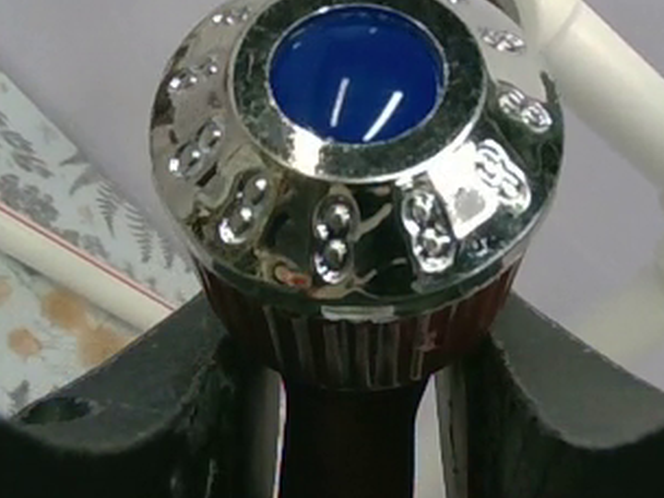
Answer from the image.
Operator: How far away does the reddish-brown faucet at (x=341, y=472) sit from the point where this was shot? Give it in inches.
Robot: 4.2 in.
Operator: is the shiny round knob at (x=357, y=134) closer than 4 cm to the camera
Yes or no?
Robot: No.
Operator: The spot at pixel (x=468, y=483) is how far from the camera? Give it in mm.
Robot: 94 mm.
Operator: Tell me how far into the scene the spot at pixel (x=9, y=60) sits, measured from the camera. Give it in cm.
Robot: 65.2 cm.
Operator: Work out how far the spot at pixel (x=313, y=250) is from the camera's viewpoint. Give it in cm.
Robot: 7.4 cm.
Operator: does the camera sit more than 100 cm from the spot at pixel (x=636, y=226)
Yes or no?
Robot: No.
